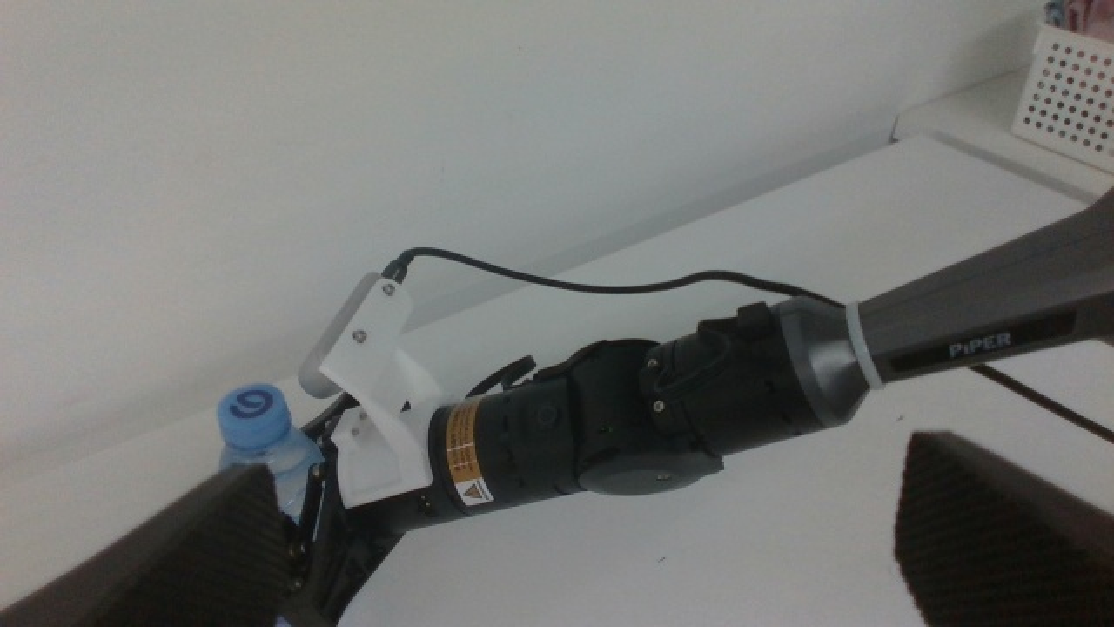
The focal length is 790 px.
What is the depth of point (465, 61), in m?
0.65
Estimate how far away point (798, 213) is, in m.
0.82
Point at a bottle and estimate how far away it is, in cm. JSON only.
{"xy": [265, 441], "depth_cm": 38.1}
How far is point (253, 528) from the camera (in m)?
0.11
